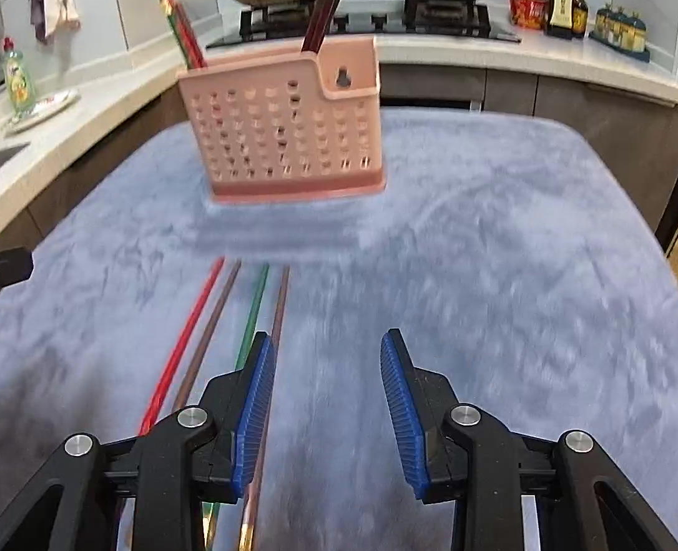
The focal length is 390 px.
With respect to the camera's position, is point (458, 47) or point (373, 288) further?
point (458, 47)

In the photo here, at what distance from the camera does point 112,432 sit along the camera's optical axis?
0.210 metres

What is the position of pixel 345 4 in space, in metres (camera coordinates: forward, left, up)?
(1.061, -0.029, 0.897)

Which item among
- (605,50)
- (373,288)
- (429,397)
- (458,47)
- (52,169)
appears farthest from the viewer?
(605,50)

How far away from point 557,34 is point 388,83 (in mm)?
583

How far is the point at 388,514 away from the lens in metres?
0.171

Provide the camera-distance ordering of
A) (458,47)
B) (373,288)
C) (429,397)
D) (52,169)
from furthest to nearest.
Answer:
(458,47), (52,169), (373,288), (429,397)

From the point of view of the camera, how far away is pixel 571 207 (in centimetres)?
33.5

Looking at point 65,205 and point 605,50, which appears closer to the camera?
point 65,205

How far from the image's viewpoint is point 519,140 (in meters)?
0.445

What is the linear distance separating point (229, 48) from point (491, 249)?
0.778 meters

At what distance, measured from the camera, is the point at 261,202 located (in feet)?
1.261

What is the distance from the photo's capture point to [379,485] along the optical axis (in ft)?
0.603

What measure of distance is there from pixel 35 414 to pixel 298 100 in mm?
343

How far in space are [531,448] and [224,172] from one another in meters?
0.366

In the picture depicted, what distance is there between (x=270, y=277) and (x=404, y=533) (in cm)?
21.2

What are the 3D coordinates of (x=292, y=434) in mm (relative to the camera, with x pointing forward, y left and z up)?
(210, 26, -92)

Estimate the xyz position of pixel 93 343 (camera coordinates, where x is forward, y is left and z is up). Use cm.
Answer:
(26.6, 19.8, -5.9)

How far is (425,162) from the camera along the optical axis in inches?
16.25

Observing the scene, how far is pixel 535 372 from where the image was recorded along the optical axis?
0.219 metres

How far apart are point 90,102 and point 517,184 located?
0.747 meters

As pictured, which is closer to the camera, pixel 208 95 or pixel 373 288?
pixel 373 288

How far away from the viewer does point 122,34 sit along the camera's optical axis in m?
0.677
